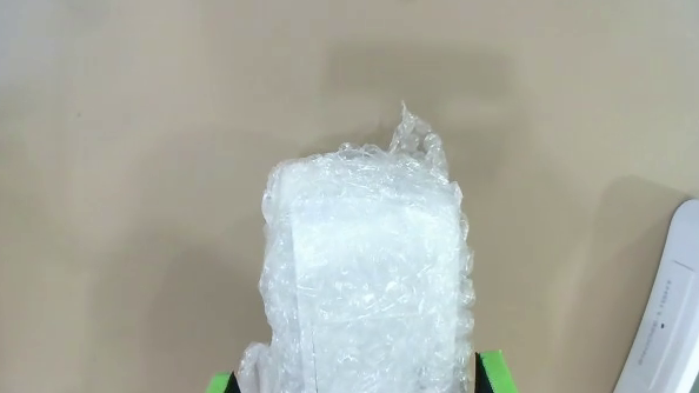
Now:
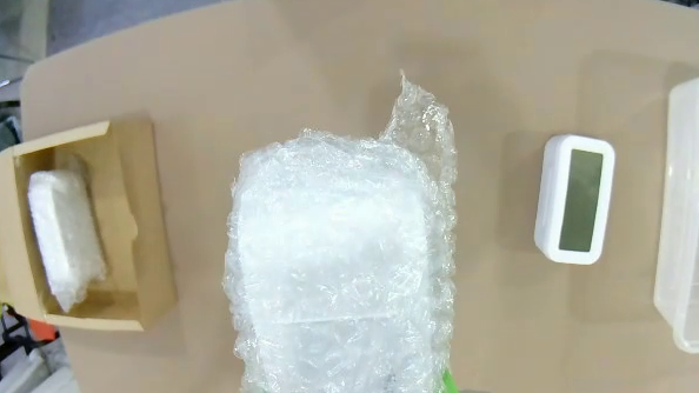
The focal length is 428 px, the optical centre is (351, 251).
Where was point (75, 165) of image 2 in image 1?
out of view
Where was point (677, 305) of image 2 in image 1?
out of view
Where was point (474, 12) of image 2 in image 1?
out of view
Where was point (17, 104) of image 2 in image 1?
out of view
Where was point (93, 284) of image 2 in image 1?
out of view
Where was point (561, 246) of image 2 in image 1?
out of view
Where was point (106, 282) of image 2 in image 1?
out of view
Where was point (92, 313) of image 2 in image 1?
out of view
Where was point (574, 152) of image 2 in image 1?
out of view
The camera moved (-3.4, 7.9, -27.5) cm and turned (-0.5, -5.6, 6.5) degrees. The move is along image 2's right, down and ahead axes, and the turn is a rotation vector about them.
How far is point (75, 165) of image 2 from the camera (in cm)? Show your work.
In image 1: out of view, so can't triangulate
Depth by eye ≈ 49.1 cm
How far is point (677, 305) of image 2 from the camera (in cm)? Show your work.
In image 1: out of view, so can't triangulate
Depth by eye ≈ 38.8 cm
